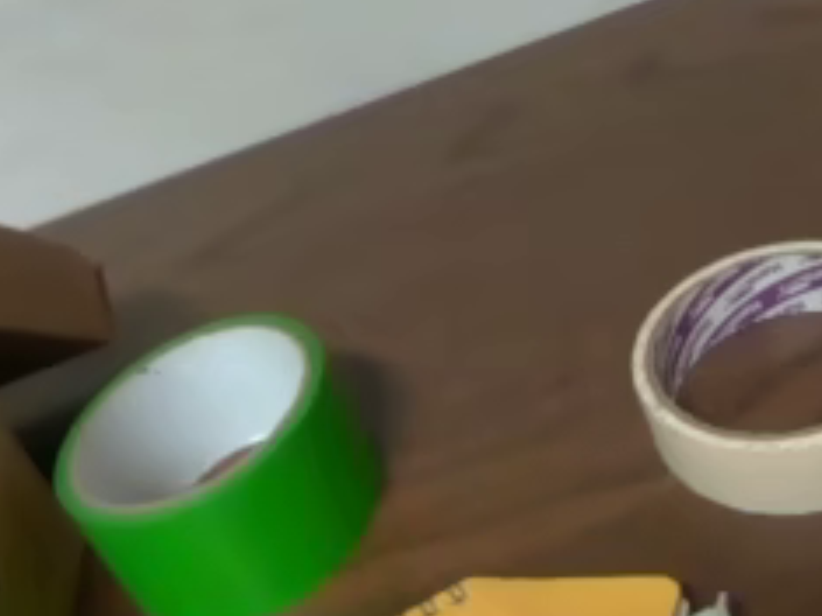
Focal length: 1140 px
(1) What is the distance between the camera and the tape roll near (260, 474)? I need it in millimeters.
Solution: roughly 321 mm
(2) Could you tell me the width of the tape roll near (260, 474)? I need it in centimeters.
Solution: roughly 8.2 cm
